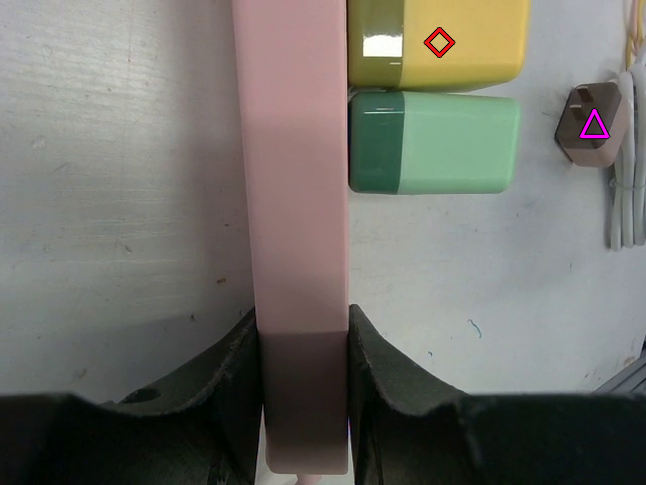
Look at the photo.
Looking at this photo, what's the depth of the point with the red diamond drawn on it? 9.5 centimetres.
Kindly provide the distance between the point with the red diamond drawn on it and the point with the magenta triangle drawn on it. 21.4 centimetres.
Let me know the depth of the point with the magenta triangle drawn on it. 25.1 centimetres.
